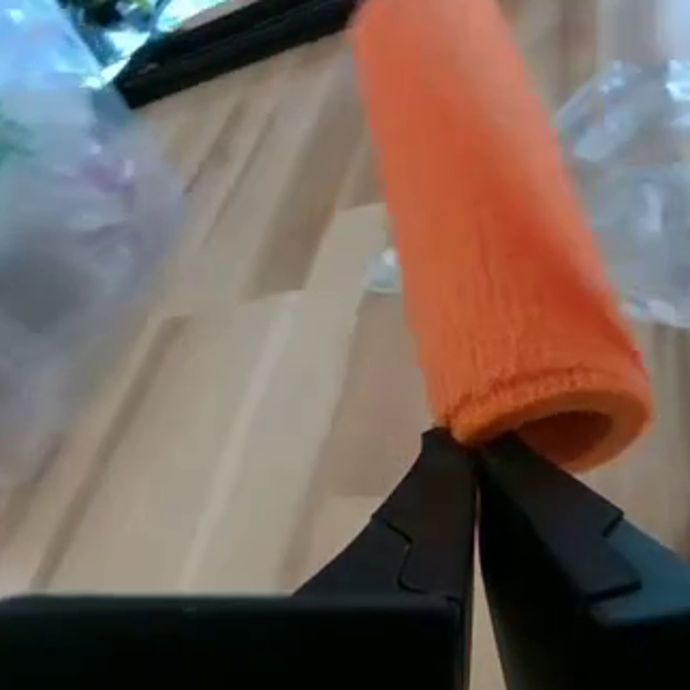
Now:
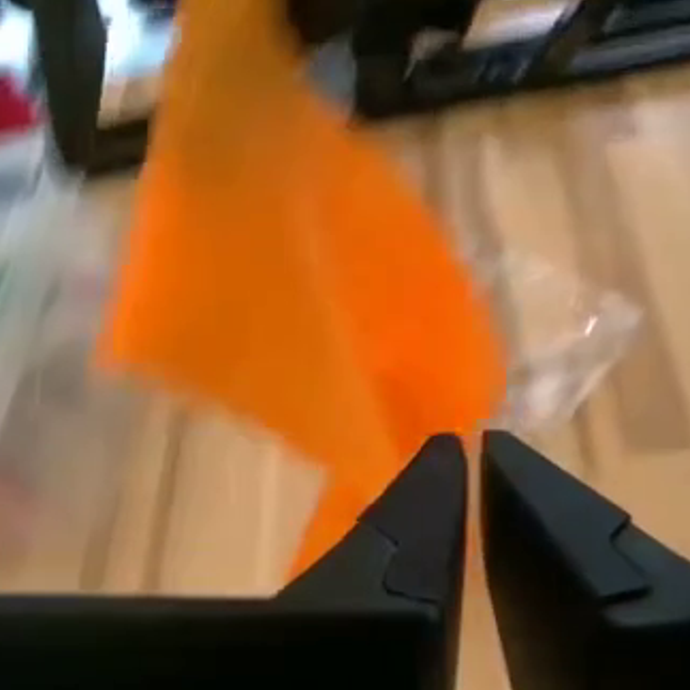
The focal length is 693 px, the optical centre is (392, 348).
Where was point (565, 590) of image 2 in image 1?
on the gripper
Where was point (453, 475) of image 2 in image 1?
on the gripper
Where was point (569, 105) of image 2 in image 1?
out of view
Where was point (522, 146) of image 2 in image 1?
out of view
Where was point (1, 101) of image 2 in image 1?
hidden
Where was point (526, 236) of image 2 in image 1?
out of view
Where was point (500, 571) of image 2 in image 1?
on the gripper
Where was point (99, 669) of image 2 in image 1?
on the gripper
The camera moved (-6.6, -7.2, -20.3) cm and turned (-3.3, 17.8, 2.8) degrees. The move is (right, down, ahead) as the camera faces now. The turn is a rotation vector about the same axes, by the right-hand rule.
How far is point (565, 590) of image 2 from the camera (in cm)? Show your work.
In image 1: it moves with the camera, so can't triangulate
Estimated depth ≈ 6.5 cm
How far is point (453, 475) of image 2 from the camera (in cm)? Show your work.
In image 1: it moves with the camera, so can't triangulate
Estimated depth ≈ 8.8 cm
